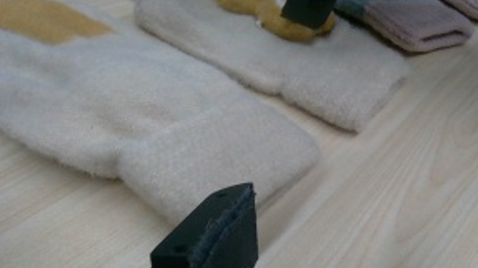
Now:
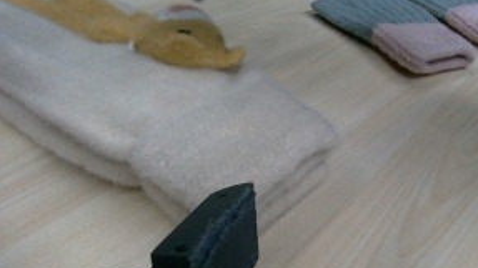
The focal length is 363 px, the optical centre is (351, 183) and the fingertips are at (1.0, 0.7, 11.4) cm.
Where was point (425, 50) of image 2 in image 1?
[420, 27]
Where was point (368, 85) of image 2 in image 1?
[360, 66]
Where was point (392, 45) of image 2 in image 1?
[385, 23]
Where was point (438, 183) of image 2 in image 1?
[436, 165]
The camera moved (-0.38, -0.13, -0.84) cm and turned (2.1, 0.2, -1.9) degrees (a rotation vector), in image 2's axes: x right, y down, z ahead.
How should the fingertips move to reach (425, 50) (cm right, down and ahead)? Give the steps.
In image 1: (420, 27)
Lens distortion: small
With the camera's turn undone = (420, 27) rotated by (-2.1, -0.2, 1.9) degrees = (423, 45)
Disparity in y = 45 − 50 = -5 px, too small to triangulate
Depth by eye ≈ 26.1 cm
Right of the camera = (x − centre x) × depth ÷ focal length = (425 − 351) × 26.1 ÷ 363 = 5.3 cm
Down from the camera = (y − centre y) × depth ÷ focal length = (50 − 183) × 26.1 ÷ 363 = -9.6 cm
Offset = (right, down, depth) − fingertips = (5.3, -9.6, 26.1) − (1.0, 0.7, 11.4) = (4.3, -10.3, 14.7) cm
Would closing now pinch that exact spot? no
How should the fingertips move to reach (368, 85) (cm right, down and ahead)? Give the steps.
In image 1: (360, 66)
Lens distortion: small
With the camera's turn undone = (360, 66) rotated by (-2.1, -0.2, 1.9) degrees = (362, 81)
Disparity in x = 362 − 368 = -6 px, too small to triangulate
Depth by eye ≈ 25.6 cm
Right of the camera = (x − centre x) × depth ÷ focal length = (368 − 351) × 25.6 ÷ 363 = 1.2 cm
Down from the camera = (y − centre y) × depth ÷ focal length = (85 − 183) × 25.6 ÷ 363 = -6.9 cm
Offset = (right, down, depth) − fingertips = (1.2, -6.9, 25.6) − (1.0, 0.7, 11.4) = (0.2, -7.6, 14.2) cm
Would closing now pinch that exact spot? no
